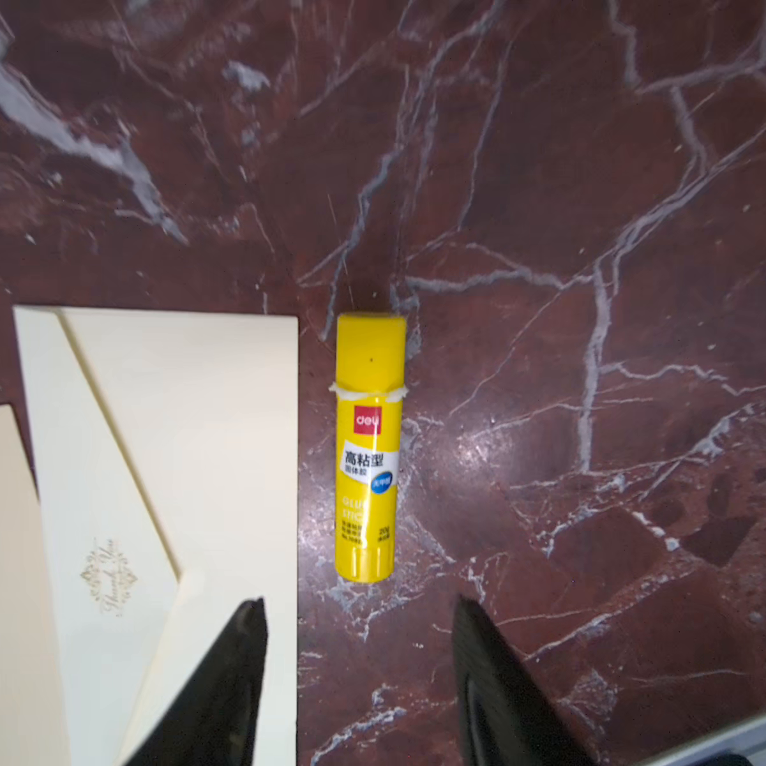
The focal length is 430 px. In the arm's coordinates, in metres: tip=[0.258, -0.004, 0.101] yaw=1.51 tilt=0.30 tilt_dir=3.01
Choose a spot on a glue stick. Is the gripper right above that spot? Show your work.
Glue stick: at (367, 452)
Spot straight below the gripper: (356, 487)
Error right in the picture: about 0.004 m
Error up in the picture: about 0.013 m
Picture right, in the arm's axes = (cos(yaw), sin(yaw)) = (cos(1.51), sin(1.51)) = (0.061, 0.998)
Picture up, in the arm's axes = (-sin(yaw), cos(yaw)) = (-0.998, 0.061)
Move = error right * picture right + error up * picture up = 0.004 * (0.061, 0.998) + 0.013 * (-0.998, 0.061) = (-0.013, 0.005) m
Target = tip + move = (0.258, -0.004) + (-0.013, 0.005) = (0.245, 0.001) m
Distance to move = sqrt((-0.013)^2 + 0.005^2) = 0.014 m
Lined up (within 0.02 m)? 0.014 < 0.02, so yes
